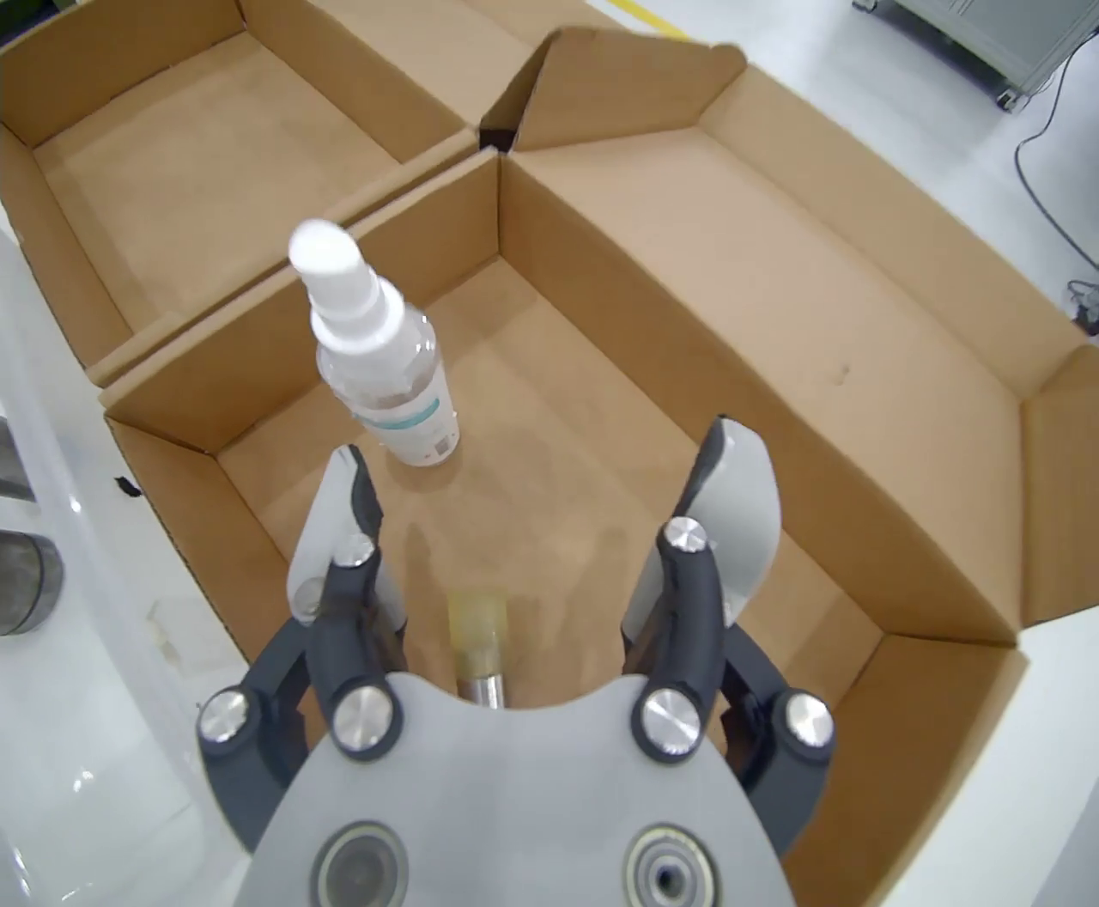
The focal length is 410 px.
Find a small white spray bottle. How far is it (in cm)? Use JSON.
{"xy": [379, 357], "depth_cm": 11.6}
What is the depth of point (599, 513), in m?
0.212
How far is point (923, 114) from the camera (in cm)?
132.6
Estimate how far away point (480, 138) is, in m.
0.206
